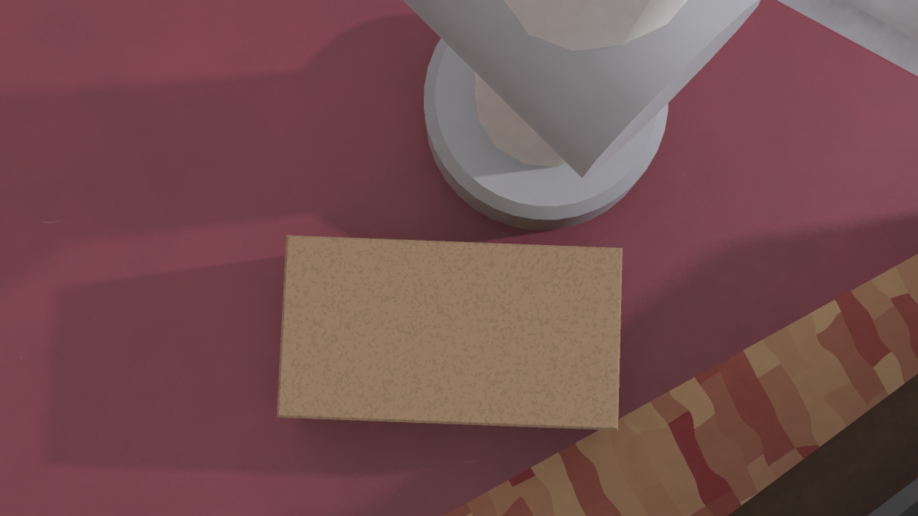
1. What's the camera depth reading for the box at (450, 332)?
43.0 centimetres
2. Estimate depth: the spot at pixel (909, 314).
48.1 centimetres
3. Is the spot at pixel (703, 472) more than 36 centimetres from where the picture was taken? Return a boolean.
true
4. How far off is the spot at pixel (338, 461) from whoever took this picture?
47.6 centimetres
